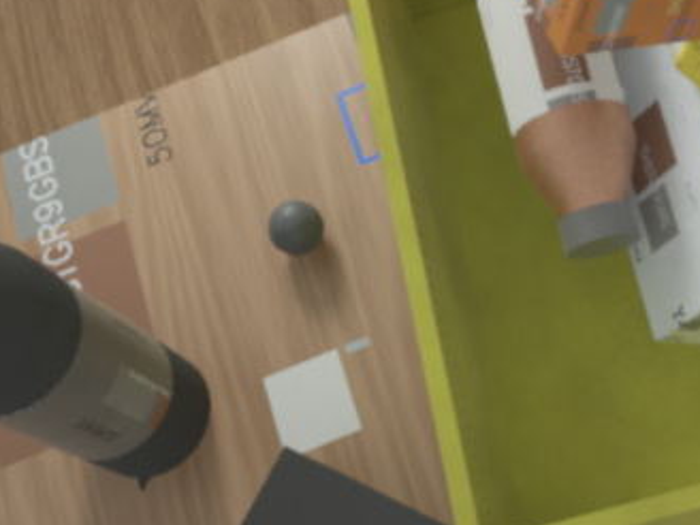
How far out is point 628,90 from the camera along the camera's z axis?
0.470m

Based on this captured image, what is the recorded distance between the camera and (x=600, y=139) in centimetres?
43.7

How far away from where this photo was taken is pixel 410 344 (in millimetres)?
549

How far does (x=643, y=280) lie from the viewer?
45.2cm

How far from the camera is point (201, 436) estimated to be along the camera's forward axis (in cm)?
56.2
